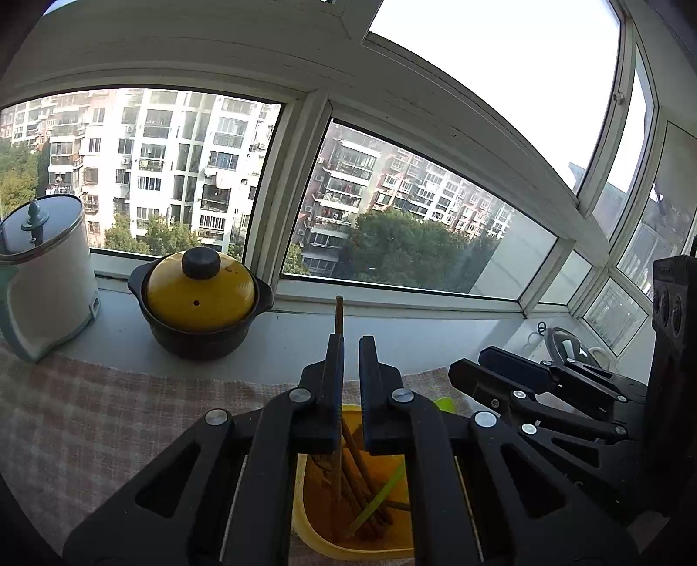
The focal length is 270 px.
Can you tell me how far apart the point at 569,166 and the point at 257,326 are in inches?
36.56

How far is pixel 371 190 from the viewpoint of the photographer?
0.439 metres

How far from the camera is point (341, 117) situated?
0.324 meters

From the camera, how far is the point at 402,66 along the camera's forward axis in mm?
261

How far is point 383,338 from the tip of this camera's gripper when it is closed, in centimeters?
37.1

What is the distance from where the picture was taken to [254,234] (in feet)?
1.288

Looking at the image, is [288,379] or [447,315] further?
[447,315]

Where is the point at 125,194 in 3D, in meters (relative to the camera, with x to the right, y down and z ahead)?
(-0.353, -0.127, 0.298)

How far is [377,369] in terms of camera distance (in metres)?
0.093

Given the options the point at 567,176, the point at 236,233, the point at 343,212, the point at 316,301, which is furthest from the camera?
the point at 567,176

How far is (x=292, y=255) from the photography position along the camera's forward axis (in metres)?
0.468

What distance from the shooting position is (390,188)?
446mm

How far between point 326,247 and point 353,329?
156 millimetres

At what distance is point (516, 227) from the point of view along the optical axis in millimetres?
616

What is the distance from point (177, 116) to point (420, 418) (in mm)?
418

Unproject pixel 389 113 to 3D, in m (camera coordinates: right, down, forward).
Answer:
(0.052, -0.212, 0.305)

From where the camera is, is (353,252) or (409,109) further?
(353,252)

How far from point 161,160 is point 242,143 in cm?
12.8

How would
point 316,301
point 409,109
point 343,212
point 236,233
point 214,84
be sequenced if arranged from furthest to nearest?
point 316,301
point 343,212
point 236,233
point 409,109
point 214,84

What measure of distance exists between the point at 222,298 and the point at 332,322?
229mm

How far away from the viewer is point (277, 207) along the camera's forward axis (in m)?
0.354

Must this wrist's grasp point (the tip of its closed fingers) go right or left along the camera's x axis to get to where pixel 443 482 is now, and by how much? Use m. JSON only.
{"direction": "right", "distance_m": 0.021}

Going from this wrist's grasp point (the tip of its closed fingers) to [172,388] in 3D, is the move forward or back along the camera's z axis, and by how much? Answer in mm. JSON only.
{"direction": "forward", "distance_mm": 118}

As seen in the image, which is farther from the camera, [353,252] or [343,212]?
[353,252]

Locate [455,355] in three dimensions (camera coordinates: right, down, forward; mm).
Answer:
(220, 169, 514)

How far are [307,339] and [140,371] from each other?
260 mm

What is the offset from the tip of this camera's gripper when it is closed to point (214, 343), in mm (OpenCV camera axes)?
(-157, 45, 147)
